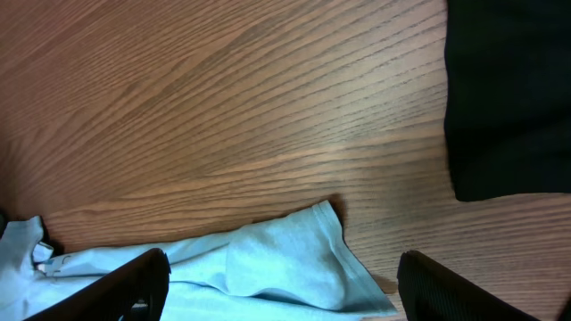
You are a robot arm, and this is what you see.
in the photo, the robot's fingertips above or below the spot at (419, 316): above
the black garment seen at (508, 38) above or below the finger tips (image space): above
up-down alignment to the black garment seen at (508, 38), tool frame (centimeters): up 6.5
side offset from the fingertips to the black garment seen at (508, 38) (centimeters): right 15.1
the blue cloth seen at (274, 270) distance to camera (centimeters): 25.6
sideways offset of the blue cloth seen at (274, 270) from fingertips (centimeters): left 0.8
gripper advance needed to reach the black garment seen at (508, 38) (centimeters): 13.9
